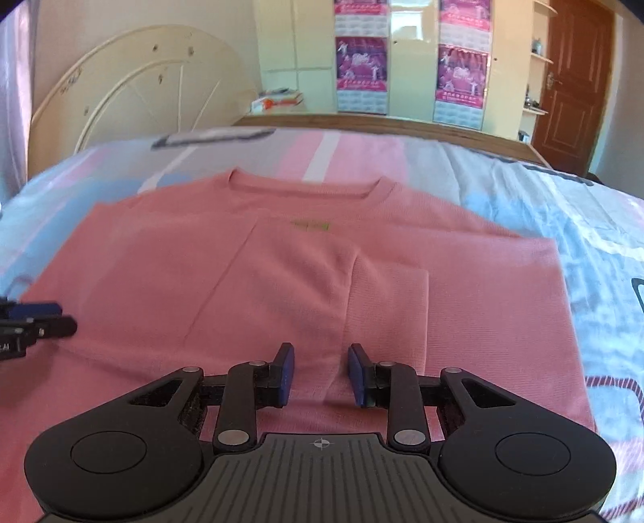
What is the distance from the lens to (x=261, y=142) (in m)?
0.42

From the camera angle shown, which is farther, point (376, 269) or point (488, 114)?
point (488, 114)

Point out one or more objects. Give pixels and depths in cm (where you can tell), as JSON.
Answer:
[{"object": "brown door", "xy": [571, 80]}, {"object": "cream headboard", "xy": [132, 88], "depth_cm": 86.1}, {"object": "pink T-shirt", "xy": [306, 282], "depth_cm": 21.7}]

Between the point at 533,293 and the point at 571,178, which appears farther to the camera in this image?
the point at 571,178

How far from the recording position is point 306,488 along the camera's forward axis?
0.04 meters

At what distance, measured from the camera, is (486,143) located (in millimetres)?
1439

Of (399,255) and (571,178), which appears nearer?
(399,255)

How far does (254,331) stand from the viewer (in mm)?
189

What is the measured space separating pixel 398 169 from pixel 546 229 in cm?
18.2

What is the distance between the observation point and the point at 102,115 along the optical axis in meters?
0.77

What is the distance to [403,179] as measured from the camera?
1.035 feet

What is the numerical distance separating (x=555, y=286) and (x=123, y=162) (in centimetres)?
64.5

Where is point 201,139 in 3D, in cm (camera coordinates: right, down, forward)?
(-21.0, -24.1, 45.7)

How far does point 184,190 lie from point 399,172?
256 mm

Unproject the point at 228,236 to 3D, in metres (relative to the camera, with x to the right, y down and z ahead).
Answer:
(-0.084, -0.037, 0.258)

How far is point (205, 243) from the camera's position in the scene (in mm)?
253

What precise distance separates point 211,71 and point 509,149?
1.76 metres

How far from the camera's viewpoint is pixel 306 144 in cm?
39.7
